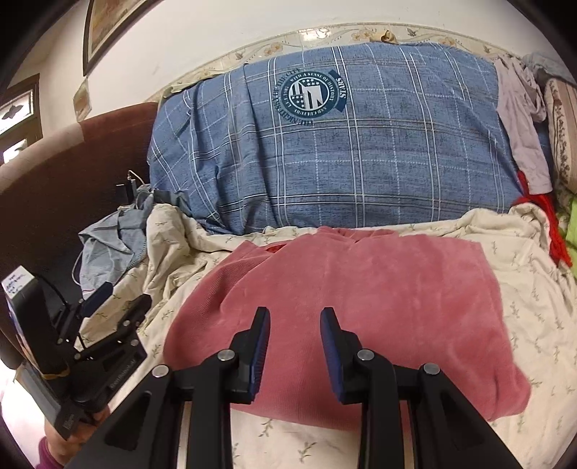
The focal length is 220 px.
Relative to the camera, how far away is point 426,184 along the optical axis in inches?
13.85

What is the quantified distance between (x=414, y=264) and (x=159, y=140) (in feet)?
2.24

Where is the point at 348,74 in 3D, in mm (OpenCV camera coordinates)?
(117, -374, 335)

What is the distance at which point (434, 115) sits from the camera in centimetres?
30.3

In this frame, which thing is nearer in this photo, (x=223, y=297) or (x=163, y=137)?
(x=223, y=297)

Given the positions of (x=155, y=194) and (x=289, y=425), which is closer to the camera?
(x=289, y=425)

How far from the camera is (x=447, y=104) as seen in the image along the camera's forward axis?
0.28 metres

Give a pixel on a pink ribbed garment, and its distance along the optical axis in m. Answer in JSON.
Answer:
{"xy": [360, 288], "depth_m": 0.241}

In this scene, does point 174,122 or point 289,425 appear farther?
point 174,122

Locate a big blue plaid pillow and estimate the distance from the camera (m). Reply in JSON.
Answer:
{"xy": [343, 144], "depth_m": 0.389}

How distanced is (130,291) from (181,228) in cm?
18.6

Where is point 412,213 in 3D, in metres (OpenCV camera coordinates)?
(0.233, -0.080, 0.378)

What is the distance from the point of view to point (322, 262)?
0.946 feet

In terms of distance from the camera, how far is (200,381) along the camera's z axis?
6.1 centimetres

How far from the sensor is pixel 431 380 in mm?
58

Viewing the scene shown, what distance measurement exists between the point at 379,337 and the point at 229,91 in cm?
57.6

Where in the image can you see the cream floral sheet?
(522, 324)

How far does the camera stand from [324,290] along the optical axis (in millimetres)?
252

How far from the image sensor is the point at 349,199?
15.87 inches

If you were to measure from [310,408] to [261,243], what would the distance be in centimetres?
31.6
